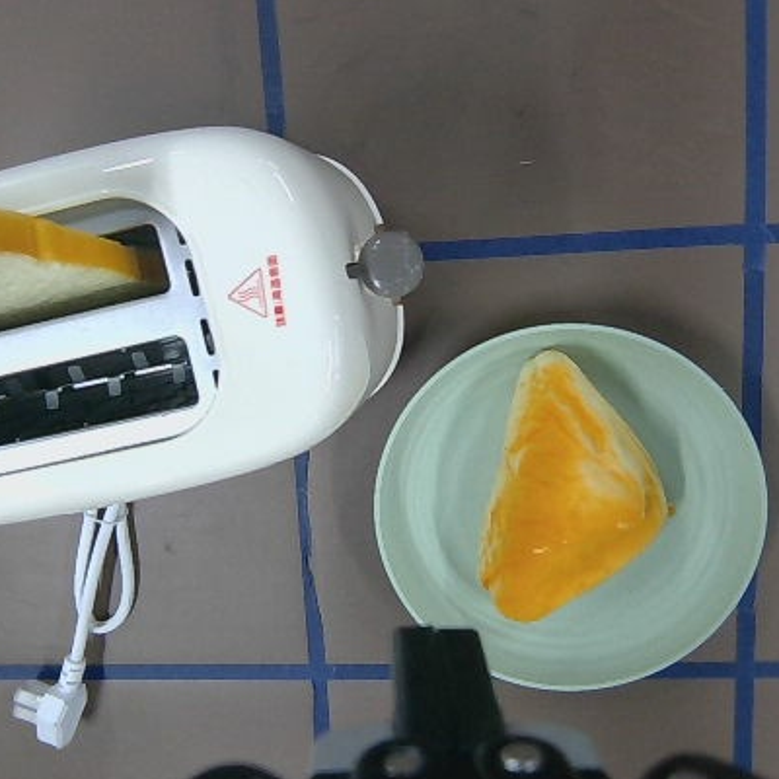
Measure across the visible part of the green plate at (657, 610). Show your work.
Real size ≈ 20.0 cm
Opposite edges: (417, 395), (729, 614)
Apparent size = √((729 - 417)² + (614 - 395)²) = 381 px
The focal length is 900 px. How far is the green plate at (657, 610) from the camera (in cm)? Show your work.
Depth = focal length · real size / apparent size = 900 · 20.0 / 381 = 47.2 cm
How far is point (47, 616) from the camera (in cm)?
53.7
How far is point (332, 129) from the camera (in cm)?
46.6
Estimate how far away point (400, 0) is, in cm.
45.0
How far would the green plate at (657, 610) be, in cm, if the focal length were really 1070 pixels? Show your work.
Depth = focal length · real size / apparent size = 1070 · 20.0 / 381 = 56.2 cm
